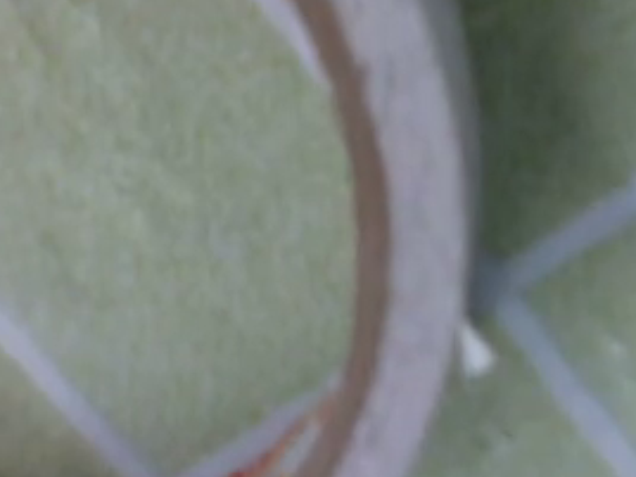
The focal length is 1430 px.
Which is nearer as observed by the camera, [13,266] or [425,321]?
[425,321]

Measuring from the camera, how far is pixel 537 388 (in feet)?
0.477

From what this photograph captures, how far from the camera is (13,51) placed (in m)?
0.128

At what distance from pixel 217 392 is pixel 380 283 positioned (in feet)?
0.108

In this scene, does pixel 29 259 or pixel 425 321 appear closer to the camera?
pixel 425 321

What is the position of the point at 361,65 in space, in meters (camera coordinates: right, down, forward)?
(0.003, -0.012, 0.099)

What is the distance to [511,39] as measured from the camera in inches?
4.84

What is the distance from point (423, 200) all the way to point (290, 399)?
0.112ft

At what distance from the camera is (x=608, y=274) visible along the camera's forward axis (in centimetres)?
13.8

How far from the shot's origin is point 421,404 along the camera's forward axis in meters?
0.117

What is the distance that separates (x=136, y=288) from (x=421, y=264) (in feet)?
0.117

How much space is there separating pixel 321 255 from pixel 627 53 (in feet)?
0.107

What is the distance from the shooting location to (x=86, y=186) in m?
0.132

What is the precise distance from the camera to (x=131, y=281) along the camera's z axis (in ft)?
0.443

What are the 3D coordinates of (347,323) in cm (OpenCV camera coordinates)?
(0.3, 0.8, 13.0)

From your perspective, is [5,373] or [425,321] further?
[5,373]

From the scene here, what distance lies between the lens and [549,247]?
0.136 meters

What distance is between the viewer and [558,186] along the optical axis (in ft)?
0.430

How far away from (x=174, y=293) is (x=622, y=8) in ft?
0.159

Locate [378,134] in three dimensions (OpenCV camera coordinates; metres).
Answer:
(0.004, -0.007, 0.102)
